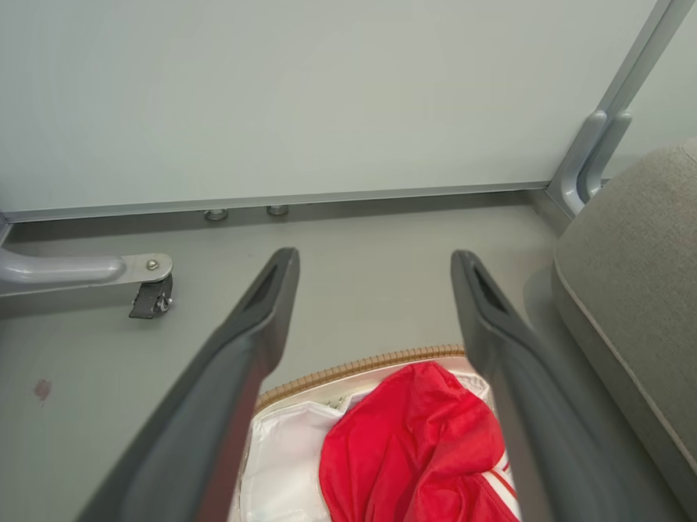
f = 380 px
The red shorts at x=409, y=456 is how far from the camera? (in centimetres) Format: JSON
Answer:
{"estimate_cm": 35.7}
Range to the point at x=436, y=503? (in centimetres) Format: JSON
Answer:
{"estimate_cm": 28.6}
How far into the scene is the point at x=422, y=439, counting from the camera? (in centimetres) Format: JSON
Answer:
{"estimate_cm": 34.9}
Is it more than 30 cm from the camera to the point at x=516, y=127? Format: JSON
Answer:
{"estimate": true}
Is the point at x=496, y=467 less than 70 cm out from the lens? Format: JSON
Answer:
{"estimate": true}
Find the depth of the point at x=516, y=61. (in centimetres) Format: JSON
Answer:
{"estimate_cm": 53.1}
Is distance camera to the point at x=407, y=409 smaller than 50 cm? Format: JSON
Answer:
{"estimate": true}
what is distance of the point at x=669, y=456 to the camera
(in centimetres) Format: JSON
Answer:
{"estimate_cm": 40.6}
